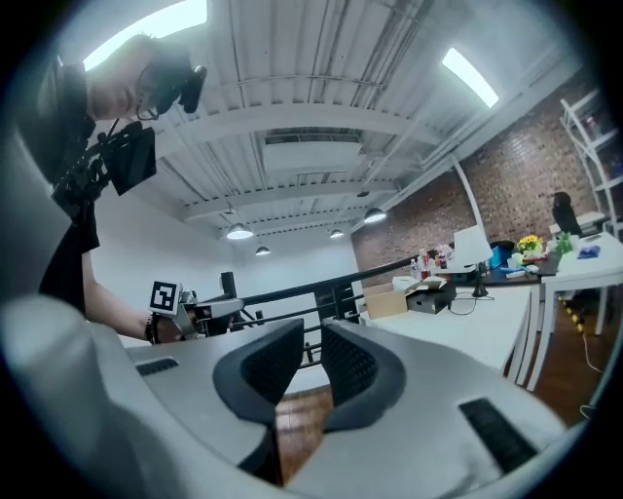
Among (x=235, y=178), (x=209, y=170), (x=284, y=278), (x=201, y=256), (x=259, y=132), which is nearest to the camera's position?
(x=259, y=132)

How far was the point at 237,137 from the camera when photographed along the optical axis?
161.5cm

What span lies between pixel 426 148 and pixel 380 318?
3.58m

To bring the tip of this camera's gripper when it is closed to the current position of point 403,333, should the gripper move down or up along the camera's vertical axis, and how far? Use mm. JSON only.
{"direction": "down", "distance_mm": 317}

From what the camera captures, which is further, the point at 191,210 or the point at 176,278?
the point at 191,210

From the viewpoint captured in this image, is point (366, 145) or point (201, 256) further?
point (201, 256)

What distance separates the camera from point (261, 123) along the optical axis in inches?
49.98

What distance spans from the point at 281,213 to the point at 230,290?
9.865 feet

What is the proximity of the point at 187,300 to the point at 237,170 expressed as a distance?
266.8 centimetres

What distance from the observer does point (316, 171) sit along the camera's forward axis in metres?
2.28

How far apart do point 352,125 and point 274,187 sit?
6.747ft

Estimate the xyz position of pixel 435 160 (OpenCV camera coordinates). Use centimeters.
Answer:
(246.2, -171.0, 216.4)

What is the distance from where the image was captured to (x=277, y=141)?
5.392 ft

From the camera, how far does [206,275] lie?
11.113 feet

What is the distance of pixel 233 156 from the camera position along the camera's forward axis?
1912 millimetres

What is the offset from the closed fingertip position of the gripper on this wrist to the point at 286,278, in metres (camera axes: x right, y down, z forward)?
(-0.958, 1.170, 5.371)

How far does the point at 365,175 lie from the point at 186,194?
400.6 centimetres

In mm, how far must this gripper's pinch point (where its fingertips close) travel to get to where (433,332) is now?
640

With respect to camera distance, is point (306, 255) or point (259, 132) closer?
point (259, 132)

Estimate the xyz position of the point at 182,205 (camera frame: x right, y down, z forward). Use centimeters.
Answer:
(-286.4, -90.6, 257.1)

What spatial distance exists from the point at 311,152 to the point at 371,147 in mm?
1323

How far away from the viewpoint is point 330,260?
19.358 feet

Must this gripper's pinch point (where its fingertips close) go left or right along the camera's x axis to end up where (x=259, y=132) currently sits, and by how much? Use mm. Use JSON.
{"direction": "left", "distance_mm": 699}

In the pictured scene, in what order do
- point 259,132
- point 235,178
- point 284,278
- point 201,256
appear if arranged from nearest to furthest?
1. point 259,132
2. point 235,178
3. point 201,256
4. point 284,278

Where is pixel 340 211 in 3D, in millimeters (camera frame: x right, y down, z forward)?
(1033, -1288, 5254)

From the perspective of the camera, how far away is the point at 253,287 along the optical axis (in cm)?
519.6

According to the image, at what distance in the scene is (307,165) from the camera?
6.861 ft
